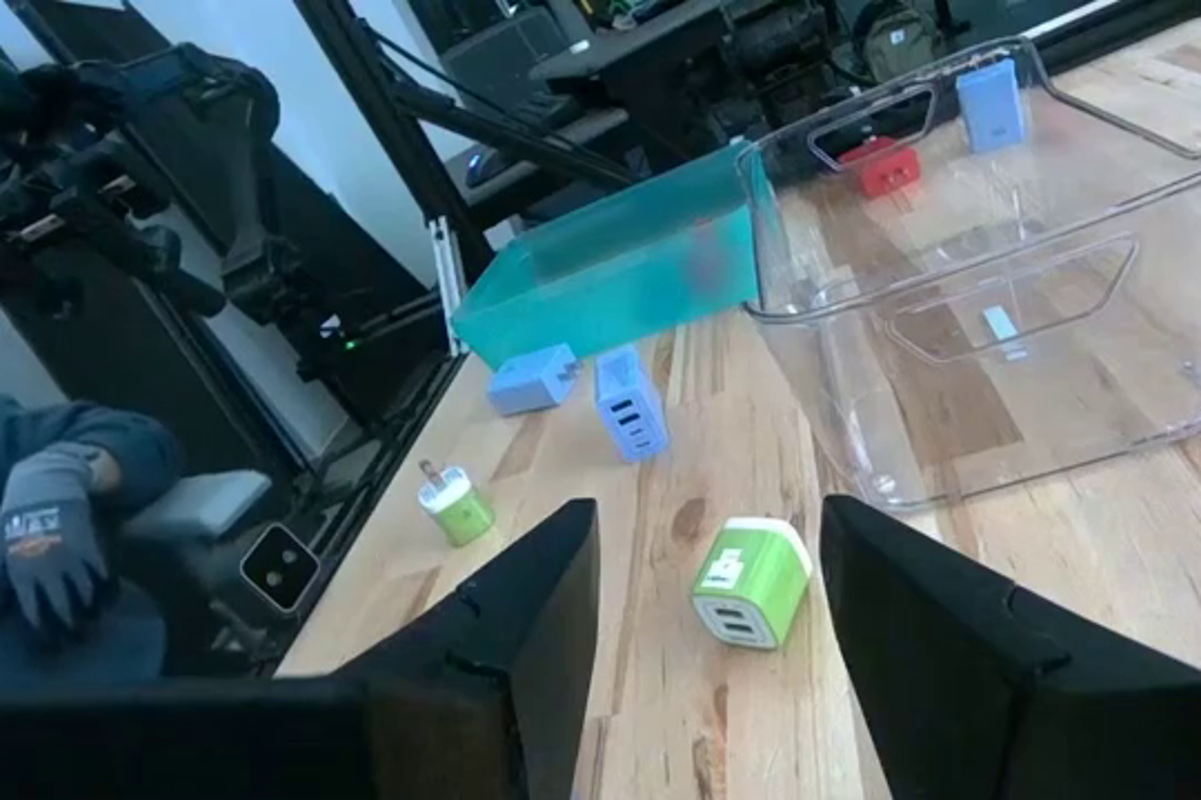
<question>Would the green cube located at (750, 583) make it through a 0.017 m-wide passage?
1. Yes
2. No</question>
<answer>2</answer>
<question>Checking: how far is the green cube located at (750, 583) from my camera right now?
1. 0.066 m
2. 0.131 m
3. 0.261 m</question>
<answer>3</answer>
